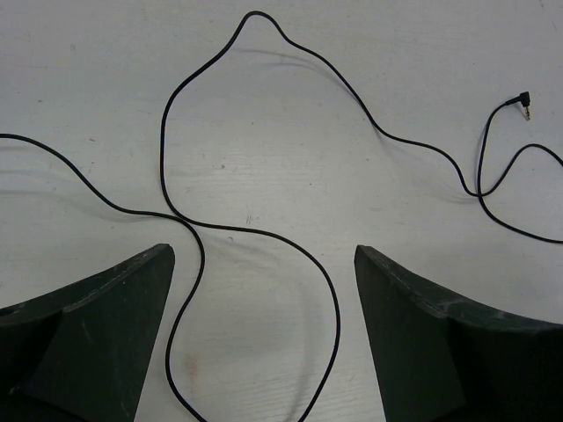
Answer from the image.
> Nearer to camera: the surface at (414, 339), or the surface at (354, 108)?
the surface at (414, 339)
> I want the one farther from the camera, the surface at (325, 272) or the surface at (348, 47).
the surface at (348, 47)
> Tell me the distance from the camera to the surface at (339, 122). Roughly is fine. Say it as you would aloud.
twelve inches
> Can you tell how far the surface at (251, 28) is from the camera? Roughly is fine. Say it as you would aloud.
twelve inches
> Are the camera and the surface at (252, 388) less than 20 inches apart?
yes
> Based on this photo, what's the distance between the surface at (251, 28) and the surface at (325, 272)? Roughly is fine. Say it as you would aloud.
nine inches
